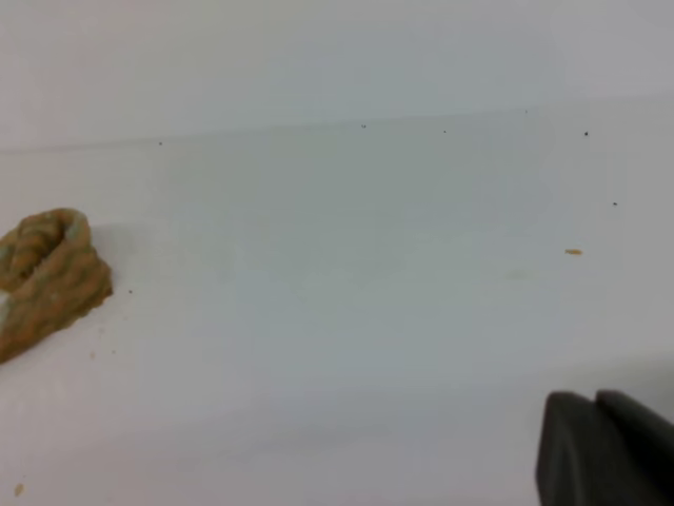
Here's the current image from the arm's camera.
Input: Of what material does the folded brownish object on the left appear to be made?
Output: It appears to be made of soft, textured fabric.
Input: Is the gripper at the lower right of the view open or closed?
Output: It appears closed.
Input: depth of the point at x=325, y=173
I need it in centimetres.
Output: 51.5 centimetres
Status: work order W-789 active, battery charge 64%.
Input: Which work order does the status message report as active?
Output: The active work order is W-789.
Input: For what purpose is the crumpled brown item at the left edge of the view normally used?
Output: It is normally used for wiping or drying surfaces.
